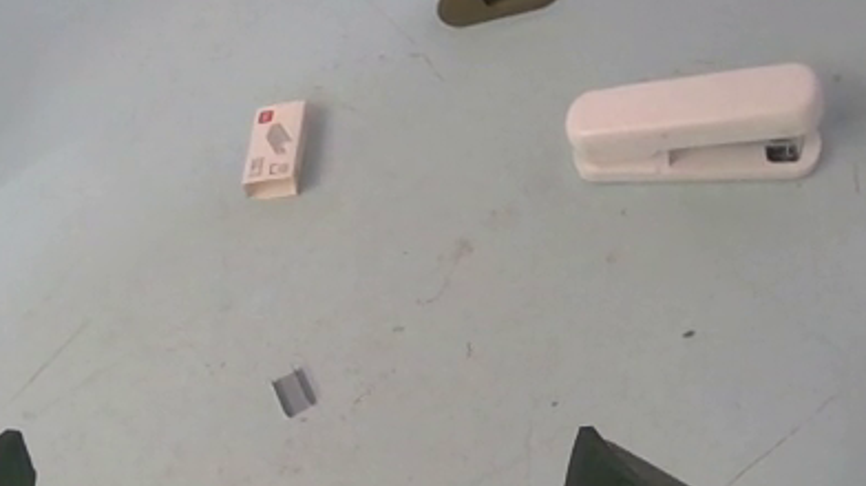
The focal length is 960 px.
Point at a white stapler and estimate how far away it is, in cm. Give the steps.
Pixel: (705, 129)
Edges: (566, 132), (818, 120)
Apparent span = sqrt((818 - 566)^2 + (132 - 120)^2) = 252 px
True span ≈ 10.2 cm
Distance from the camera = focal length * true span / apparent span = 960 * 10.2 / 252 = 38.9 cm
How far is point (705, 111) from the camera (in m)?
0.41
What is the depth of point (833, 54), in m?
0.45
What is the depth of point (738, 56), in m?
0.46
